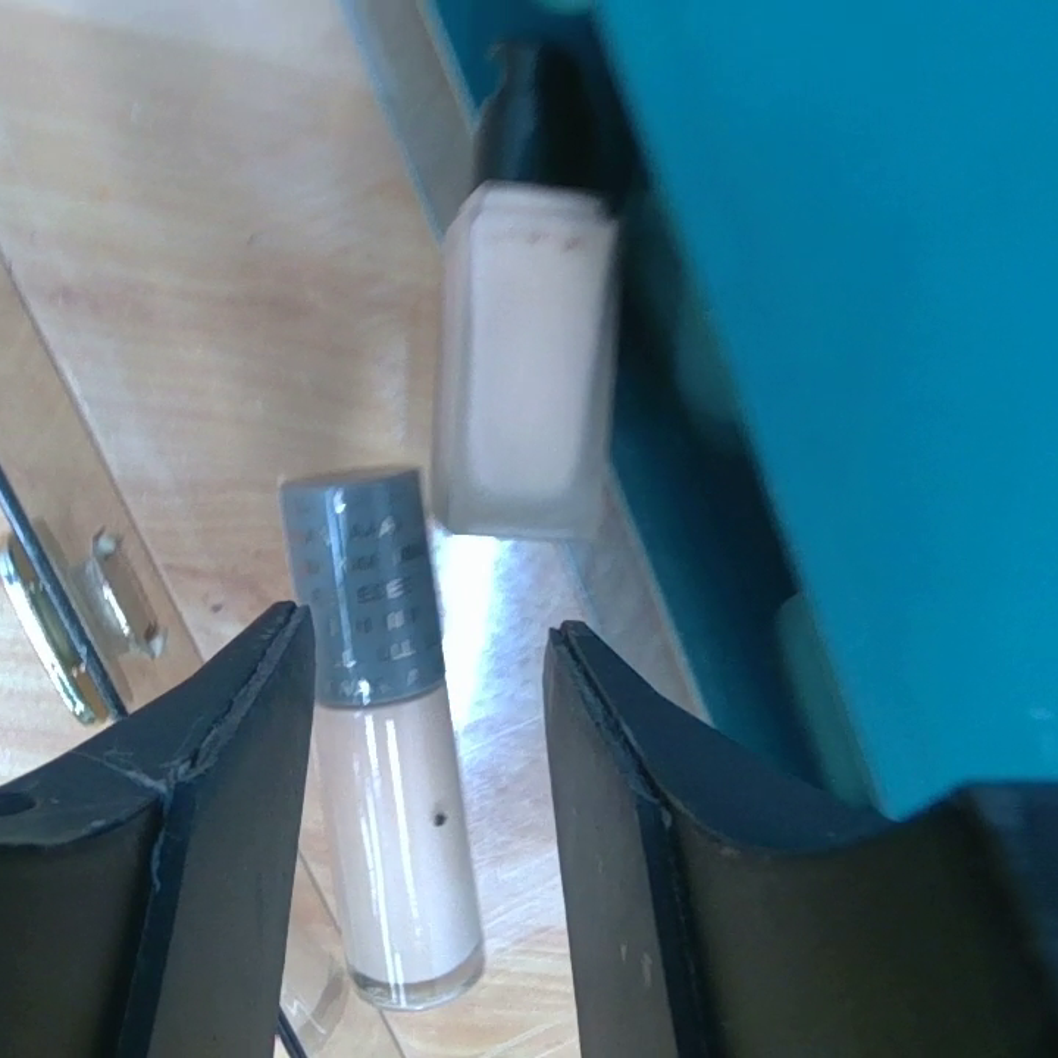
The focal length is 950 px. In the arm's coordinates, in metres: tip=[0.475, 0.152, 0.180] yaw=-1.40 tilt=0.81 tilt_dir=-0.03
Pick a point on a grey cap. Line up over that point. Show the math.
Grey cap: at (371, 598)
Spot straight below the gripper: (396, 598)
Offset right in the picture ≈ -0.005 m
Offset up in the picture ≈ 0.000 m
Picture right, in the arm's axes = (cos(yaw), sin(yaw)) = (cos(-1.40), sin(-1.40)) = (0.170, -0.985)
Picture up, in the arm's axes = (-sin(yaw), cos(yaw)) = (0.985, 0.170)
Move = offset right × picture right + offset up × picture up = -0.005 × (0.170, -0.985) + 0.000 × (0.985, 0.170) = (-0.001, 0.005) m
New position = tip + move = (0.475, 0.152) + (-0.001, 0.005) = (0.474, 0.157) m
Distance to move = √((-0.001)² + 0.005²) = 0.005 m
Already lined up (within 0.02 m)? 0.005 < 0.02, so yes
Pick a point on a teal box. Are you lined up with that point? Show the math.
Teal box: at (1052, 331)
Spot straight below the gripper: (396, 598)
Offset right in the picture ≈ 0.108 m
Offset up in the picture ≈ 0.048 m
Picture right, in the arm's axes = (cos(yaw), sin(yaw)) = (cos(-1.40), sin(-1.40)) = (0.170, -0.985)
Picture up, in the arm's axes = (-sin(yaw), cos(yaw)) = (0.985, 0.170)
Move = offset right × picture right + offset up × picture up = 0.108 × (0.170, -0.985) + 0.048 × (0.985, 0.170) = (0.066, -0.098) m
New position = tip + move = (0.475, 0.152) + (0.066, -0.098) = (0.541, 0.054) m
Distance to move = √(0.066² + (-0.098)²) = 0.118 m
Lined up (within 0.02 m)? 0.118 ≥ 0.02, so no
